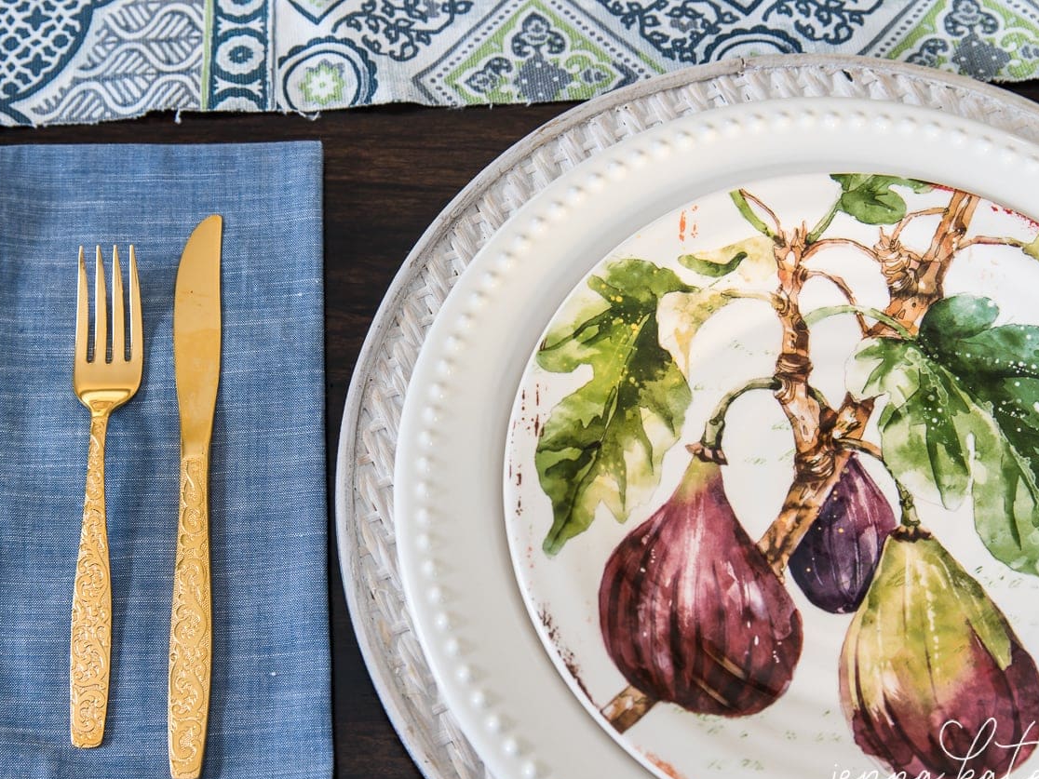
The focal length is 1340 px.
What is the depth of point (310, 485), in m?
0.522
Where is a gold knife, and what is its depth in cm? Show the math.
Location: (192, 497)
Endpoints: (186, 778), (202, 221)
Apparent size = √((202 - 186)² + (778 - 221)²) = 557 px
Real size ≈ 21.3 cm
Distance from the camera = focal length × real size / apparent size = 1340 × 21.3 / 557 = 51.2 cm
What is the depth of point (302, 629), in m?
0.503
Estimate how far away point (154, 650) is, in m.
0.495
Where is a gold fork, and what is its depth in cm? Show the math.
Location: (92, 543)
Endpoints: (85, 746), (115, 246)
Apparent size = √((115 - 85)² + (746 - 246)²) = 501 px
Real size ≈ 18.8 cm
Distance from the camera = focal length × real size / apparent size = 1340 × 18.8 / 501 = 50.3 cm
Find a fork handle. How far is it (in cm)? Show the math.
Location: (90, 603)
Endpoints: (85, 746), (98, 410)
Apparent size = √((98 - 85)² + (746 - 410)²) = 336 px
Real size ≈ 12.4 cm
Distance from the camera = focal length × real size / apparent size = 1340 × 12.4 / 336 = 49.5 cm
